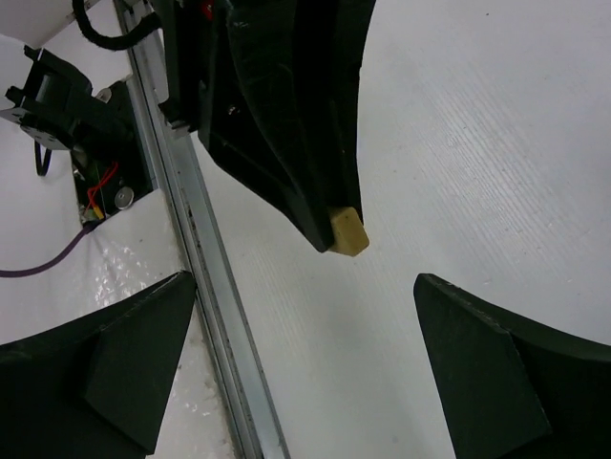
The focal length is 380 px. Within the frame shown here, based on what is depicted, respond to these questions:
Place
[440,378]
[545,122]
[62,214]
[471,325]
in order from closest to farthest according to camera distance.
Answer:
[471,325] → [440,378] → [545,122] → [62,214]

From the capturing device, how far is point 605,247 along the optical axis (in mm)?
283

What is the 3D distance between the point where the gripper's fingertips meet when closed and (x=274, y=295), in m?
0.225

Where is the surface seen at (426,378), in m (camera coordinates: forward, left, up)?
(0.302, -0.100, -0.121)

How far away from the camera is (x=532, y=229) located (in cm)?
30.4

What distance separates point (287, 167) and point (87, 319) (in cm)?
9.1

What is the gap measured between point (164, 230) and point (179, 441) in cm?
21.9

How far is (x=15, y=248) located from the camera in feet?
1.712

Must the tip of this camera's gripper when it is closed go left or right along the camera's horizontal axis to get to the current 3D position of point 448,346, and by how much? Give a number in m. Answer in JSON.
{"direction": "right", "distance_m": 0.044}

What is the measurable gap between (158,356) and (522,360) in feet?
0.320

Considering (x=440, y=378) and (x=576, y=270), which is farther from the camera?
(x=576, y=270)

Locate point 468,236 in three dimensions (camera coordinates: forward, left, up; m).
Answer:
(0.320, -0.142, -0.007)

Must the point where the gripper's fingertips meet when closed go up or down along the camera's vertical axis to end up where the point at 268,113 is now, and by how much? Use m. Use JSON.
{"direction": "up", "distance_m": 0.062}

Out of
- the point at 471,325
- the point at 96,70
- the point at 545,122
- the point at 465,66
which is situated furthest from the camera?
the point at 96,70

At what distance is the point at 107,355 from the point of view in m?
0.086

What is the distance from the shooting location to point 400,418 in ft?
0.987

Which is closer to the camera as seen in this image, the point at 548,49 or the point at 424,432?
the point at 424,432

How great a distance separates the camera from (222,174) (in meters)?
0.430

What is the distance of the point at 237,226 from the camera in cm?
40.5

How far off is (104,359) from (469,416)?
0.092 metres

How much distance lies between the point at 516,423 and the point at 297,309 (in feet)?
0.940

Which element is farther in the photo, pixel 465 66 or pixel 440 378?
pixel 465 66

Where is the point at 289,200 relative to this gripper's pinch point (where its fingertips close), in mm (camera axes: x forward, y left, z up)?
(37, 6, 34)

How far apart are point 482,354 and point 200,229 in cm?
36.7

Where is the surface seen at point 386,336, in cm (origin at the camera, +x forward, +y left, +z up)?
(32.1, -7.2, -9.2)

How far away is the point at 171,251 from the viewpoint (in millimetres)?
424

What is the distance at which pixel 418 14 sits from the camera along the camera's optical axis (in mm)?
397
